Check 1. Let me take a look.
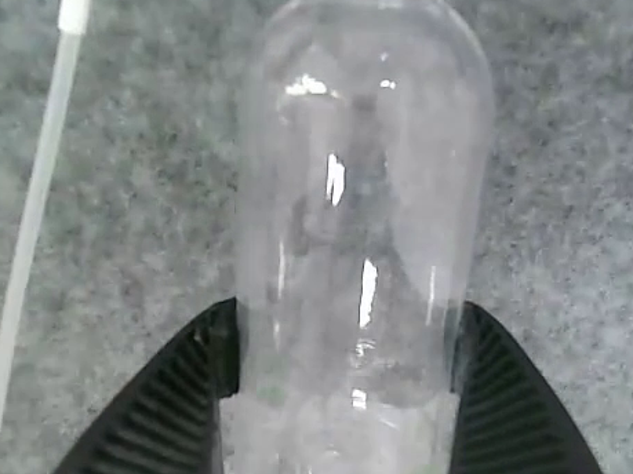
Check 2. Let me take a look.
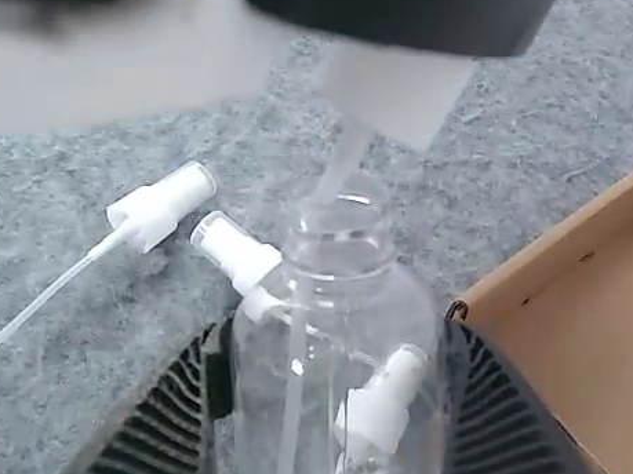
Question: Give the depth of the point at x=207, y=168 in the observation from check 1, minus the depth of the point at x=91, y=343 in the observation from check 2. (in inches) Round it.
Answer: -4 inches

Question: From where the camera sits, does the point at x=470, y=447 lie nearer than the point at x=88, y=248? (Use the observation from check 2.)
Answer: yes

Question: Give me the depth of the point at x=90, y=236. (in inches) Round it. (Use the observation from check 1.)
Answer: about 6 inches

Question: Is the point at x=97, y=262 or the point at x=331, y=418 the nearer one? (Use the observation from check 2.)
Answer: the point at x=331, y=418

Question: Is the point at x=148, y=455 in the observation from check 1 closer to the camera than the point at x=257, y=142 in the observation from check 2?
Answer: yes

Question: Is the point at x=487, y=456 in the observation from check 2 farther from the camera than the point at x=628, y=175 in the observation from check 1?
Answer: no

